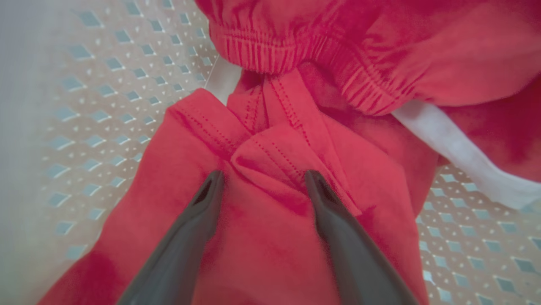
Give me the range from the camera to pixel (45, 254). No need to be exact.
3 inches
